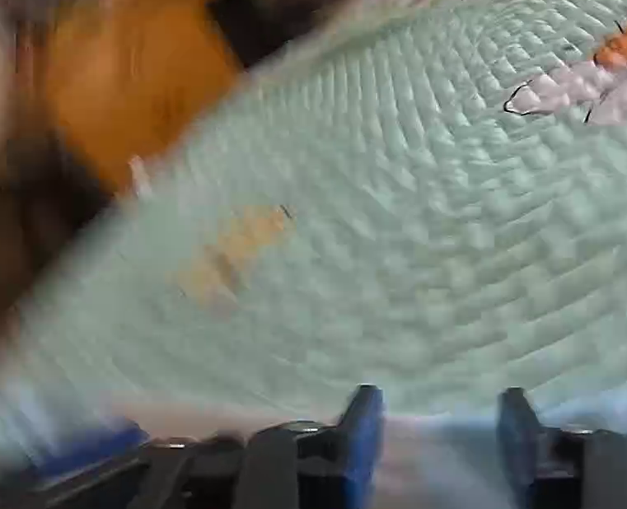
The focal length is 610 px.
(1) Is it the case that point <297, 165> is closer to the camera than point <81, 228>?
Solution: yep
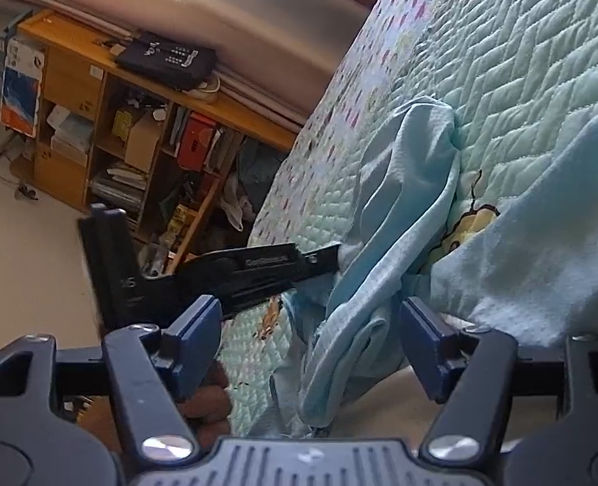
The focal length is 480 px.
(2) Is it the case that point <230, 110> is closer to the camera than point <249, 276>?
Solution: nope
